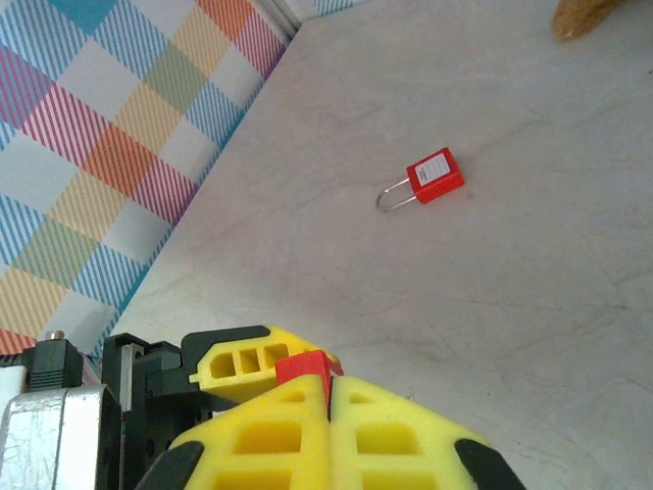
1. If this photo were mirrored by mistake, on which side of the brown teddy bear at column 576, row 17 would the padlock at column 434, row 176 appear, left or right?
right
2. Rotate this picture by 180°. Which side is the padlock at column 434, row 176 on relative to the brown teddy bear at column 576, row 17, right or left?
right
